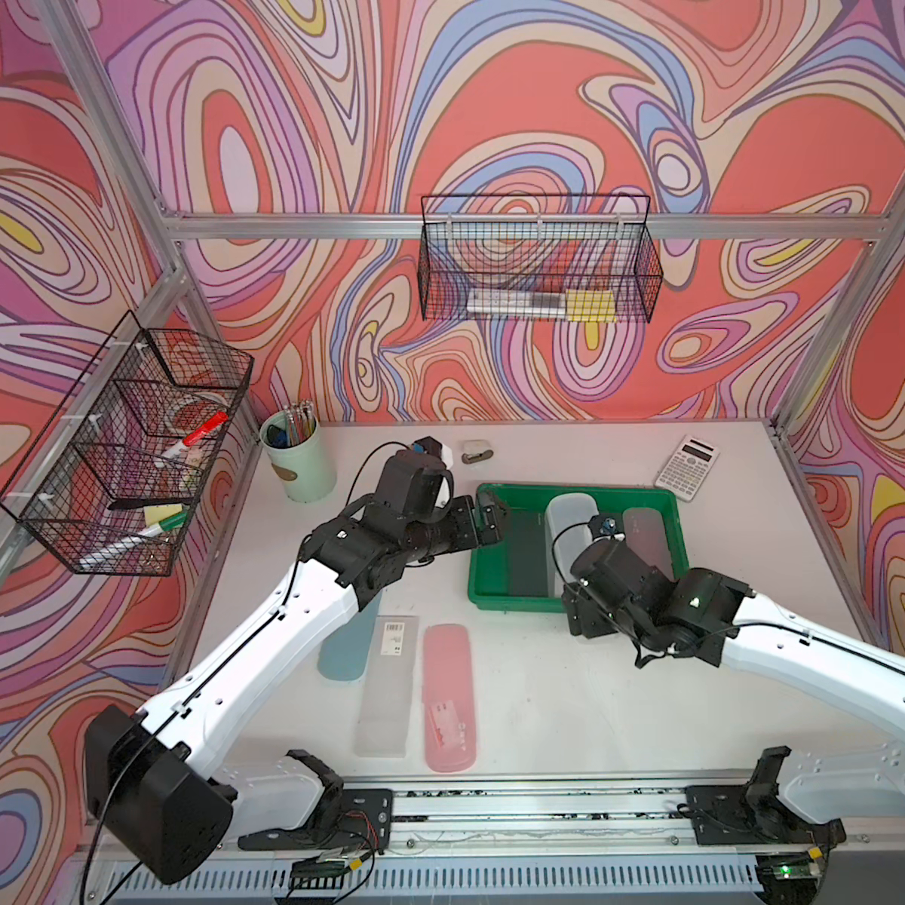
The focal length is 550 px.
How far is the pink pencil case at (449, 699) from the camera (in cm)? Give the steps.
Edge pixels: (449, 624), (449, 774)
True span ~ 22.3 cm
Span in pixels = 774 - 624 = 150 px
Distance from the camera = focal length * true span / span in pixels = 550 * 22.3 / 150 = 81.8 cm
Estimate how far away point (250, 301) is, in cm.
103.5
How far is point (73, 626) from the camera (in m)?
0.743
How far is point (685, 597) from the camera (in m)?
0.536
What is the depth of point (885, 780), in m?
0.515
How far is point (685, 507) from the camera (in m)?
1.098
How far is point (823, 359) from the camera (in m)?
1.118
